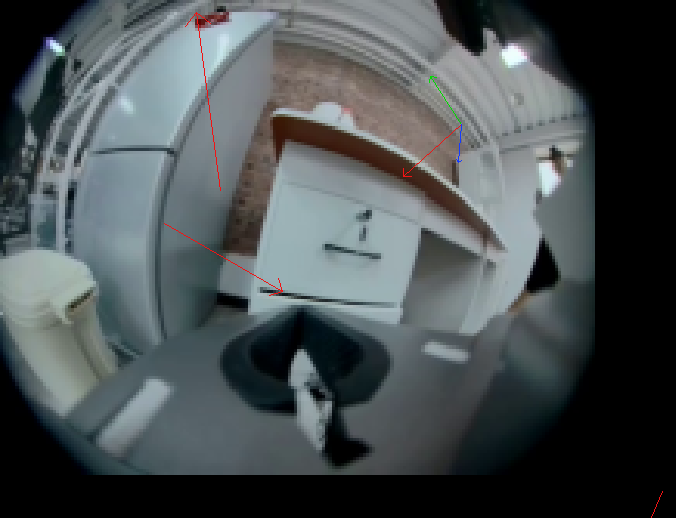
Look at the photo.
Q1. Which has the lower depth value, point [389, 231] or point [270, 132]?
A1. point [389, 231]

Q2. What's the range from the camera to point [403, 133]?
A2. approx. 90.3 cm

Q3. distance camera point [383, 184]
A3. approx. 23.5 cm

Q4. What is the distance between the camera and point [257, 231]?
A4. approx. 81.1 cm

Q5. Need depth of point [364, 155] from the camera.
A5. approx. 20.5 cm

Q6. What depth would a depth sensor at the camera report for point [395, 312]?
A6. approx. 23.7 cm

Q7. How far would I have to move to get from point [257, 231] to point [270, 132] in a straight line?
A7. approx. 64.4 cm

